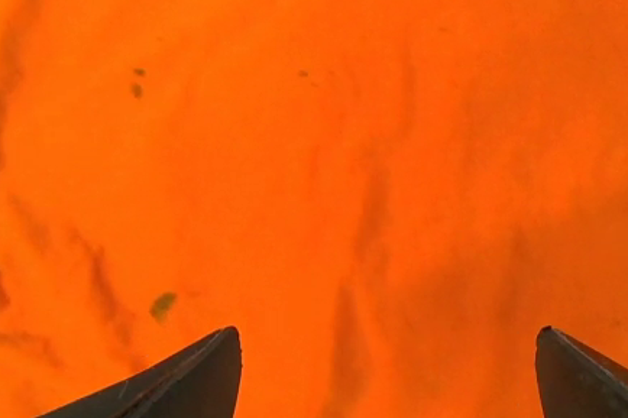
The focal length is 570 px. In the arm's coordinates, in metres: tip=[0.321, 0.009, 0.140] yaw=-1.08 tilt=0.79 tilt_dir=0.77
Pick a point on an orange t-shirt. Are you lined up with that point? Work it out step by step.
Orange t-shirt: at (385, 145)
Spot straight below the gripper: (462, 278)
Offset right in the image ≈ -0.036 m
Offset up in the image ≈ 0.062 m
Image right, in the arm's axes = (cos(yaw), sin(yaw)) = (cos(-1.08), sin(-1.08)) = (0.471, -0.882)
Image up, in the arm's axes = (-sin(yaw), cos(yaw)) = (0.882, 0.471)
Move = offset right × image right + offset up × image up = -0.036 × (0.471, -0.882) + 0.062 × (0.882, 0.471) = (0.038, 0.061) m
New position = tip + move = (0.321, 0.009) + (0.038, 0.061) = (0.359, 0.070) m
Distance to move = √(0.038² + 0.061²) = 0.072 m
Lined up (within 0.02 m)? 0.072 ≥ 0.02, so no
